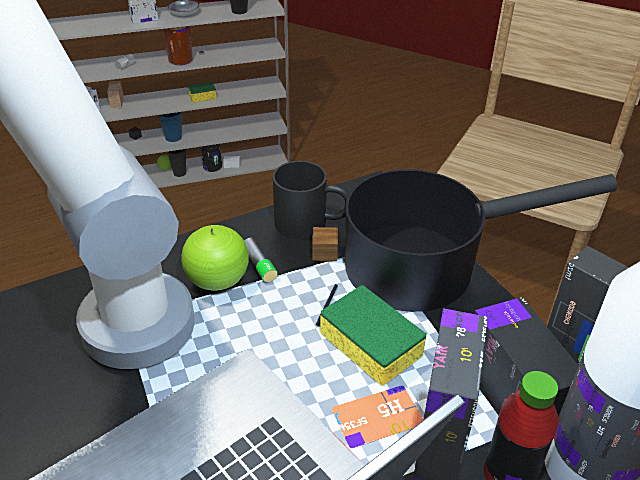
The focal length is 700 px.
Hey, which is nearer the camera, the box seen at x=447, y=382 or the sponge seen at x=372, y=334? The box.
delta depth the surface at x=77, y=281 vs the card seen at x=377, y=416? 15.2cm.
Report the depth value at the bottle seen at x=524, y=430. 61.1cm.
